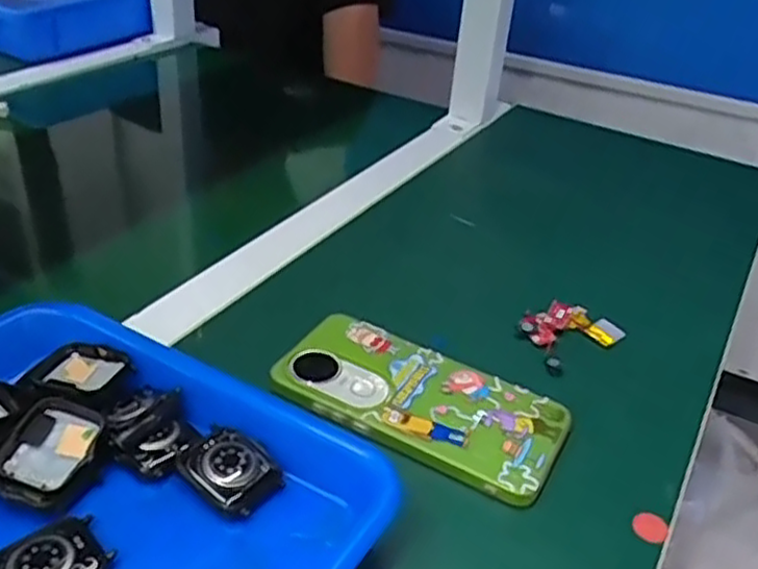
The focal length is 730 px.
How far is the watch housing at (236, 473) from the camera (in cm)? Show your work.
Opposite edges: (200, 440), (259, 506)
Actual size ≈ 4.1 cm
Size in the image = √((259 - 200)² + (506 - 440)²) = 89 px
Distance = focal length × actual size / size in the image = 730 × 4.1 / 89 = 33.6 cm
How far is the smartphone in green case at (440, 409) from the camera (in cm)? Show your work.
Opposite edges: (299, 341), (554, 463)
Actual size ≈ 15.5 cm
Size in the image = √((554 - 299)² + (463 - 341)²) = 283 px
Distance = focal length × actual size / size in the image = 730 × 15.5 / 283 = 40.0 cm
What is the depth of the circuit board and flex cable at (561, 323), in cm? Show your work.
Opposite edges: (546, 368), (622, 330)
Actual size ≈ 5.3 cm
Size in the image = √((622 - 546)² + (368 - 330)²) = 85 px
Distance = focal length × actual size / size in the image = 730 × 5.3 / 85 = 45.5 cm
